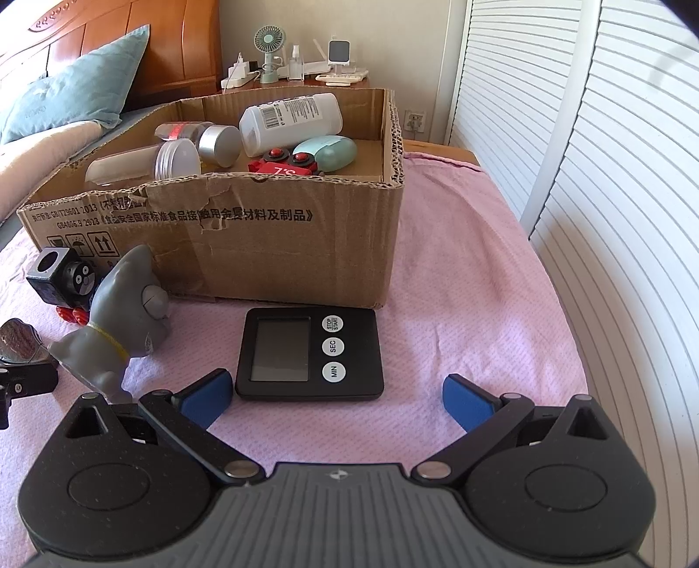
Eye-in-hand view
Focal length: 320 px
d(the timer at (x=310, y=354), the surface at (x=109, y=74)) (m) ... 1.12
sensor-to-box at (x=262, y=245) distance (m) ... 0.14
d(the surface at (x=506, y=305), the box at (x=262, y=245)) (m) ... 0.14
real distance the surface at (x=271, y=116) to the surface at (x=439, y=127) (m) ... 1.11
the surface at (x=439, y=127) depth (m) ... 1.10
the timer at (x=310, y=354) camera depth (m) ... 0.15
